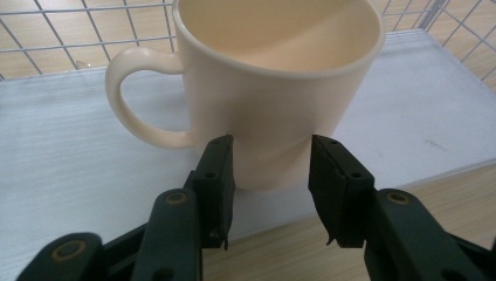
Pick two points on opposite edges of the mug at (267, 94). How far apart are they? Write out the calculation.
True span: about 10.0 cm
Opposite edges: (108, 94), (353, 94)
Span in pixels = 353 - 108 = 245 px
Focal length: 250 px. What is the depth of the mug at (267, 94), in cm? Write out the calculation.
Distance = focal length * true span / span in pixels = 250 * 10.0 / 245 = 10.2 cm
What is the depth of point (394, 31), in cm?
28.7
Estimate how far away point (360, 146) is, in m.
0.18
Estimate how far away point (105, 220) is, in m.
0.14
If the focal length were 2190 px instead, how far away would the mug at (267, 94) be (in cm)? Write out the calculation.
Distance = focal length * true span / span in pixels = 2190 * 10.0 / 245 = 89.4 cm
